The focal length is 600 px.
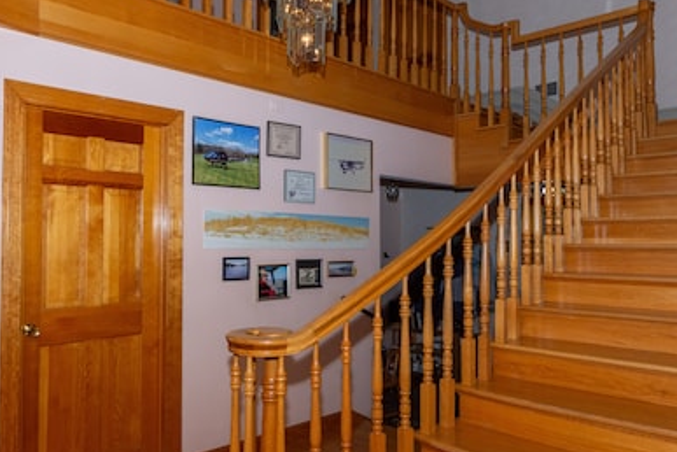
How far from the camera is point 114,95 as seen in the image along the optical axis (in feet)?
11.0

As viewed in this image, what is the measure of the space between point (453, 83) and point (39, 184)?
12.1ft

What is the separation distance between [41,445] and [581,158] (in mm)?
3454

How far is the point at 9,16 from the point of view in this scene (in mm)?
2916

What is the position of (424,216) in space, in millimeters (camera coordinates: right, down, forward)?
(1084, -123, 7616)

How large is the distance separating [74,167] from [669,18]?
16.5ft

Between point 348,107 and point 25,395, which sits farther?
point 348,107

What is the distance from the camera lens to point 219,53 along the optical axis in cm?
380

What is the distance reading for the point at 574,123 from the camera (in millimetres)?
3513

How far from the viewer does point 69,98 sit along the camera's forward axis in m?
3.18

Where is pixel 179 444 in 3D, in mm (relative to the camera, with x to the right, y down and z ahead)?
(-947, 1296, 3620)

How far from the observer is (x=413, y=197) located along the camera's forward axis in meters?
7.71

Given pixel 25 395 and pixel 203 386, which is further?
pixel 203 386

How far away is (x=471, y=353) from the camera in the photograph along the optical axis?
2.79 m

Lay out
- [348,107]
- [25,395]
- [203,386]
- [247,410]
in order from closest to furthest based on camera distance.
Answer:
1. [247,410]
2. [25,395]
3. [203,386]
4. [348,107]

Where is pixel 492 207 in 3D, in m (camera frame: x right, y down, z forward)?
(1.63, -0.20, 6.38)

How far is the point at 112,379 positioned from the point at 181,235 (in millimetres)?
895

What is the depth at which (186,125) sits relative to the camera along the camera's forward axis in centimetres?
367

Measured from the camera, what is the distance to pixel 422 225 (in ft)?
25.1

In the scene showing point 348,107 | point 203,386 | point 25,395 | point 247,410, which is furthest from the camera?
point 348,107

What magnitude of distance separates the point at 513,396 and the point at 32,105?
8.89ft

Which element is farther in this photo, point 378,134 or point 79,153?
point 378,134

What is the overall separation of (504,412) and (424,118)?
3.19m
